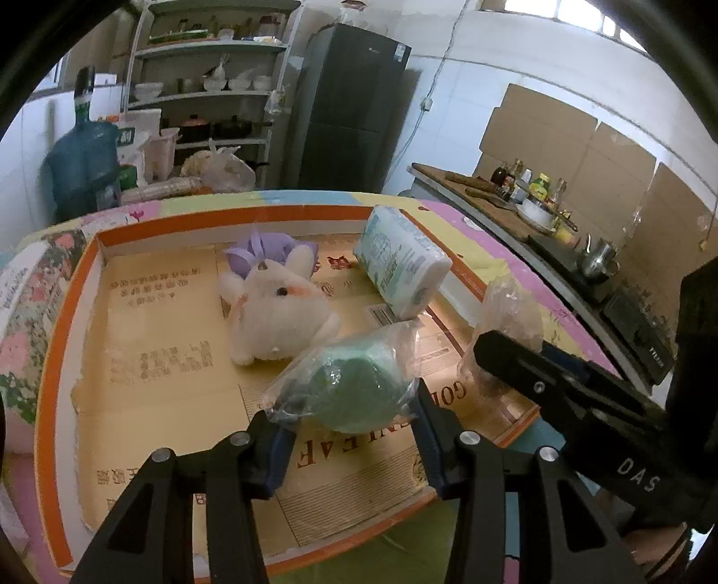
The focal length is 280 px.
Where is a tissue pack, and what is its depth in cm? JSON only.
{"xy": [399, 260], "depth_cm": 18.0}
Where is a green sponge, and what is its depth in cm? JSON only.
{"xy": [354, 391], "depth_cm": 9.3}
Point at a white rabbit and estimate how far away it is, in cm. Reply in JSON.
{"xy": [278, 314], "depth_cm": 12.7}
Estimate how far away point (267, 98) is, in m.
1.349
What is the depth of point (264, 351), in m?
0.129
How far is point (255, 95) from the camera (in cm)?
121.5
